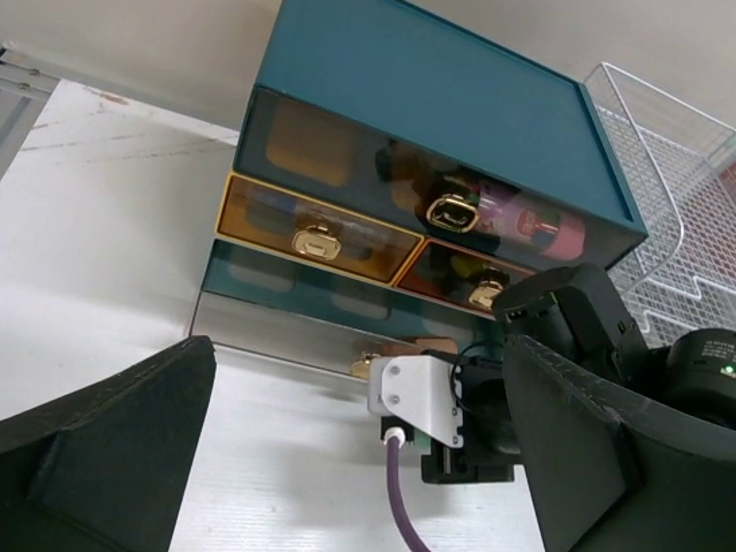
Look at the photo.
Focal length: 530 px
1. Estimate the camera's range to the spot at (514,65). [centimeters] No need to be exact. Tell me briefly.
The spot at (514,65) appears at a camera distance of 53 cm.
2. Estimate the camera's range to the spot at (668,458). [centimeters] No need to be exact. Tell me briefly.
The spot at (668,458) appears at a camera distance of 6 cm.
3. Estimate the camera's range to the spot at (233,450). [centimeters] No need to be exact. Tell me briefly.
The spot at (233,450) appears at a camera distance of 42 cm.
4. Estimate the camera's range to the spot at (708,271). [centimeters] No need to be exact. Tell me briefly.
The spot at (708,271) appears at a camera distance of 50 cm.
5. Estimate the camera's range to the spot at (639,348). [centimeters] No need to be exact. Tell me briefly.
The spot at (639,348) appears at a camera distance of 32 cm.
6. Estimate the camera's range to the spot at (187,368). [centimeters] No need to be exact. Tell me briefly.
The spot at (187,368) appears at a camera distance of 13 cm.
